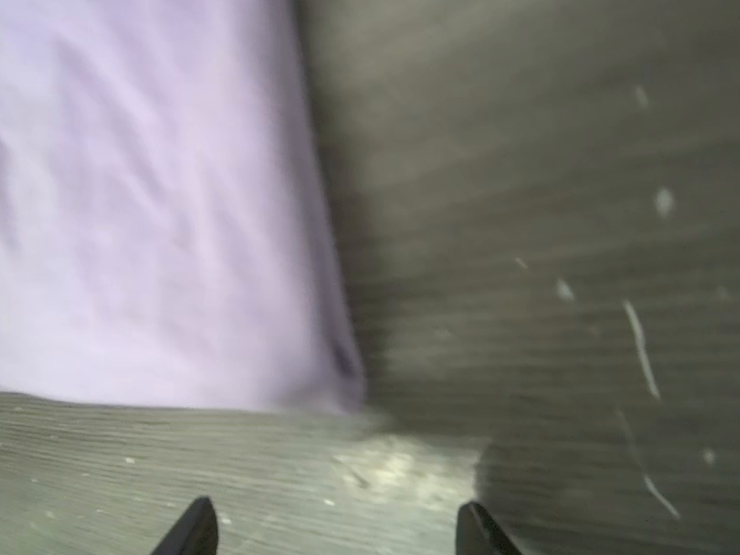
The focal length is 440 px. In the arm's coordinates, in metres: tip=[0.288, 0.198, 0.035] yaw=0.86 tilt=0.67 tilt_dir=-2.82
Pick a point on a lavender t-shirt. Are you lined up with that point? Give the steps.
Lavender t-shirt: at (88, 147)
Going straight down, the gripper lands at: (379, 472)
Gap right in the image ≈ -0.067 m
Gap up in the image ≈ 0.077 m
Image right, in the arm's axes = (cos(yaw), sin(yaw)) = (cos(0.86), sin(0.86)) = (0.652, 0.758)
Image up, in the arm's axes = (-sin(yaw), cos(yaw)) = (-0.758, 0.652)
Move = gap right × image right + gap up × image up = -0.067 × (0.652, 0.758) + 0.077 × (-0.758, 0.652) = (-0.102, -0.001) m
Goal = tip + move = (0.288, 0.198) + (-0.102, -0.001) = (0.186, 0.197) m
Distance to move = √((-0.102)² + (-0.001)²) = 0.102 m
Lined up (within 0.02 m)? 0.102 ≥ 0.02, so no
